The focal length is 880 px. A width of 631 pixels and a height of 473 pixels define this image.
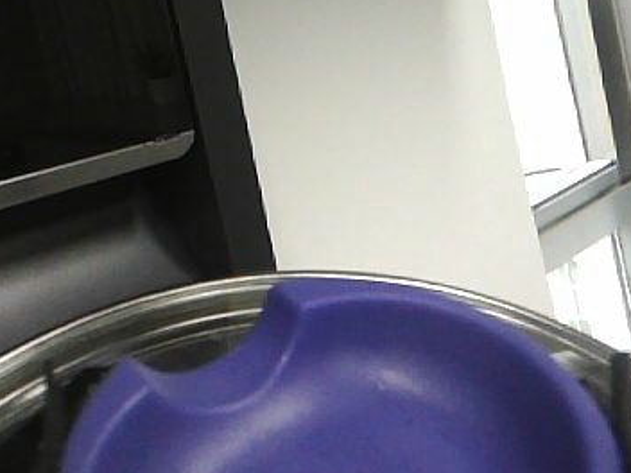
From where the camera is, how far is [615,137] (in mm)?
1612

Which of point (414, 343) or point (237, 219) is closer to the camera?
point (414, 343)

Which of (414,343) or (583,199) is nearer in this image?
(414,343)

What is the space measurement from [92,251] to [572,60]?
1.277 meters

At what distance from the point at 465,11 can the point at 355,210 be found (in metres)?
0.207

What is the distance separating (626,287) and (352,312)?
174.3 cm

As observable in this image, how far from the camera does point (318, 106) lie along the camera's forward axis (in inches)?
24.80

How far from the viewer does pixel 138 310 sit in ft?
0.584

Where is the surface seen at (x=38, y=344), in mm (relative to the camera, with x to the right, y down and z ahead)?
(-51, 20, 166)

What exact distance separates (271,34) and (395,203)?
0.174 meters

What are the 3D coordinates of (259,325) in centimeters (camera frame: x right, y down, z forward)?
(-0.7, 1.0, 10.4)

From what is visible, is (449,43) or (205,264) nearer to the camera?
(205,264)

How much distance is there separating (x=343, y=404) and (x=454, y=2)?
0.666m

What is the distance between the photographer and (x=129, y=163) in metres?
0.435

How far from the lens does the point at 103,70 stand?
1.538ft

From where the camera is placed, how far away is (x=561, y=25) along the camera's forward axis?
1.545 metres

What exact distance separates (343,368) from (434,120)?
0.628 m

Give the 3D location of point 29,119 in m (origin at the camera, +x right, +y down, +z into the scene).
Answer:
(-0.148, -0.061, 0.460)

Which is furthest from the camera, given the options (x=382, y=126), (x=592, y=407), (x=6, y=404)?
(x=382, y=126)

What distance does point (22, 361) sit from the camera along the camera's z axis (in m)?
0.163

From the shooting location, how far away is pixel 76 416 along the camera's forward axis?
0.091m

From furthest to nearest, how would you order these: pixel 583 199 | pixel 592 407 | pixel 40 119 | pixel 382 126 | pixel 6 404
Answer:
pixel 583 199 → pixel 382 126 → pixel 40 119 → pixel 6 404 → pixel 592 407

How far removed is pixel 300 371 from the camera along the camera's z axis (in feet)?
0.329
